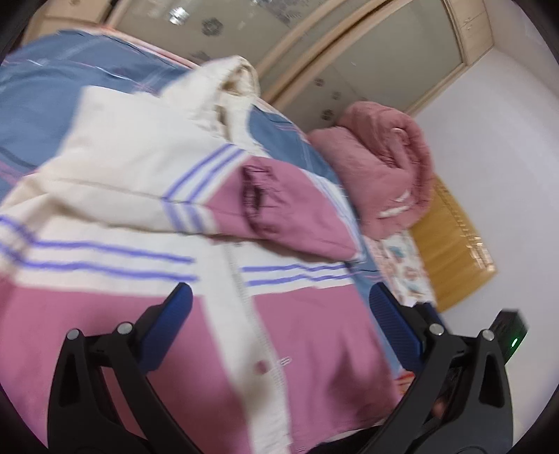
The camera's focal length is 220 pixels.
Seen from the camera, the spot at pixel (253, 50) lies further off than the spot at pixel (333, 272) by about 37.5 cm.
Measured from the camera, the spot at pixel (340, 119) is 106.5 cm away.
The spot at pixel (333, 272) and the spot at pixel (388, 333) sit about 28.5 cm from each other.
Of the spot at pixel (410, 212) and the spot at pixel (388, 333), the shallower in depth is the spot at pixel (388, 333).
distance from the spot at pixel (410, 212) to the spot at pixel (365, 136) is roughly 44.5 cm
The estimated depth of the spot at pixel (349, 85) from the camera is 100.6 cm.
